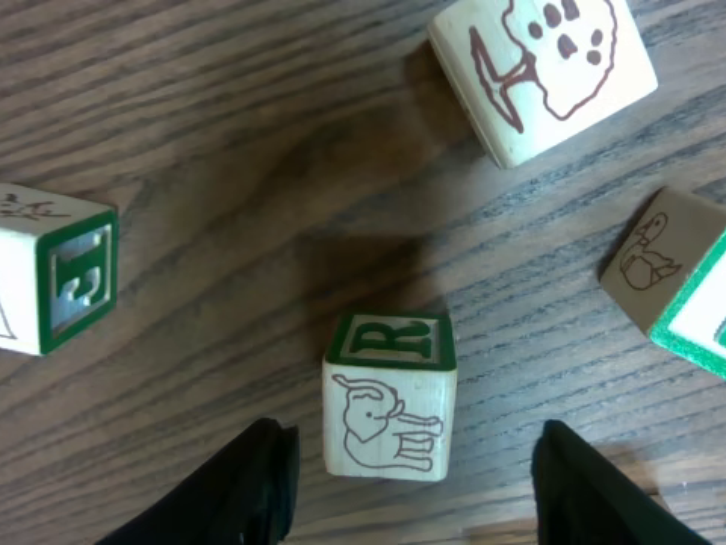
Operator: how much do we shift the wrist sideways to center the fingers on the block @ (15, 242)
Give it in cm.
Robot: Should be 7.9 centimetres to the left.
Operator: What's the along-axis gap between the gripper tips and the pale wooden cube @ (389, 361), in cm?
Robot: 1.9 centimetres ahead.
Operator: In the wrist view, how should the gripper be shifted to sit in line with the pale wooden cube @ (389, 361), in cm?
Robot: 0.1 centimetres to the left and 0.7 centimetres up in the gripper's own frame.
